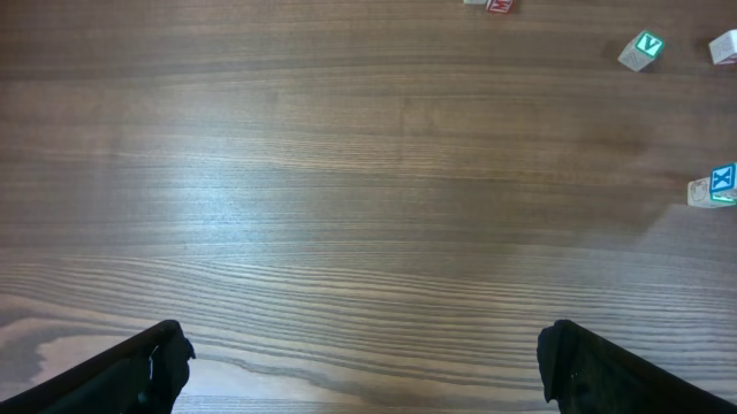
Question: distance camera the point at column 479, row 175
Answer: about 46.5 cm

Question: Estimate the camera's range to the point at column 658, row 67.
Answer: about 48.4 cm

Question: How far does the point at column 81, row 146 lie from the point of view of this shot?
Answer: about 48.5 cm

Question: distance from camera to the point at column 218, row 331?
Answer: about 44.4 cm

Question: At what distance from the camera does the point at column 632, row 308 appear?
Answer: about 43.5 cm

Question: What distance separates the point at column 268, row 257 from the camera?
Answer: about 45.6 cm

